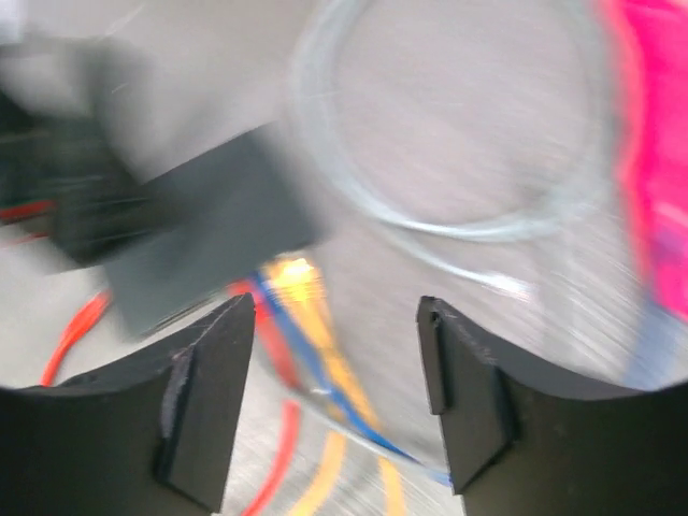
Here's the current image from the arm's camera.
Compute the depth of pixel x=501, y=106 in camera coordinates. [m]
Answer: approx. 0.353 m
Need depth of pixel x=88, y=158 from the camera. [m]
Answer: approx. 0.188 m
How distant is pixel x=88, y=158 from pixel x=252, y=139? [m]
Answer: approx. 0.145 m
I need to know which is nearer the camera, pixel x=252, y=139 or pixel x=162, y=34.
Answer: pixel x=252, y=139
